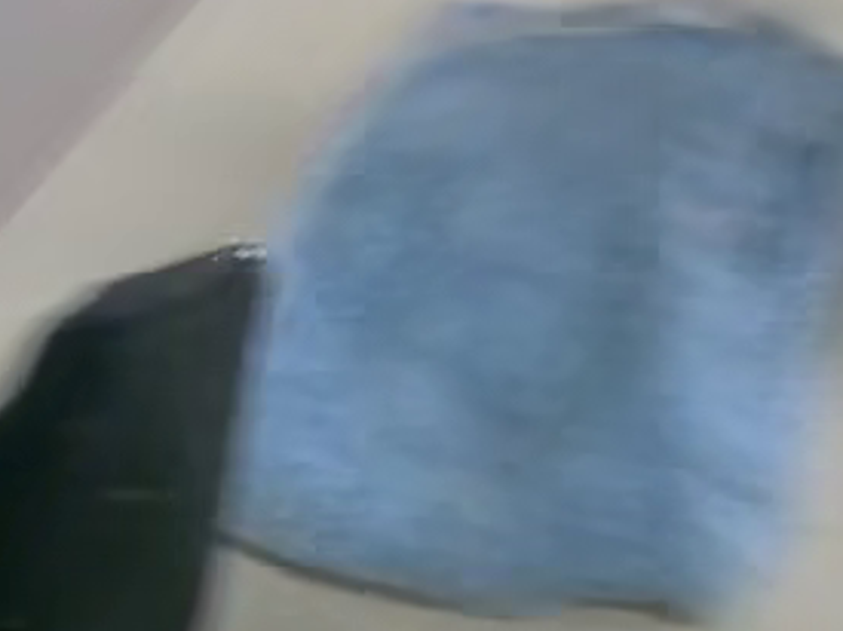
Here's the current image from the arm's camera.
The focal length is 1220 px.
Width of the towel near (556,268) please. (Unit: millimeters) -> About 124 millimeters.
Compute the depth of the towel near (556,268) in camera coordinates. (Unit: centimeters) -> I'd say 26.5 centimeters.
